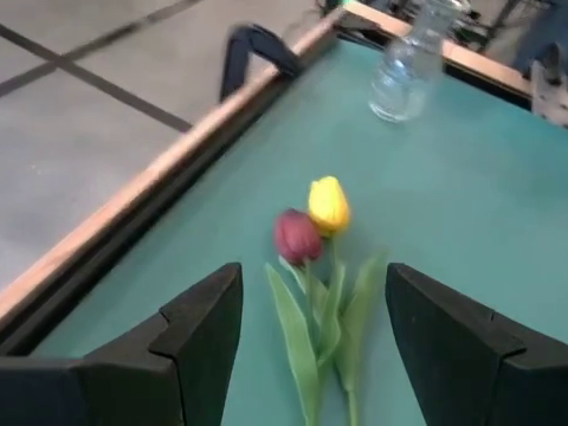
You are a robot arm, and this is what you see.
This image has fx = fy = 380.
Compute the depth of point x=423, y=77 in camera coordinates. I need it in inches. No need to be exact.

16 inches.

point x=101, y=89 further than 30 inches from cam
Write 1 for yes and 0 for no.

1

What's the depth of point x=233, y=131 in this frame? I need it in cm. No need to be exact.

It's 37 centimetres away.

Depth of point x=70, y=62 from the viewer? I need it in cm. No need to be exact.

It's roughly 177 centimetres from the lens.

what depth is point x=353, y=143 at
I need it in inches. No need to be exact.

I'd say 16 inches.

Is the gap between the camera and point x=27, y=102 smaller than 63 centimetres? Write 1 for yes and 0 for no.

0

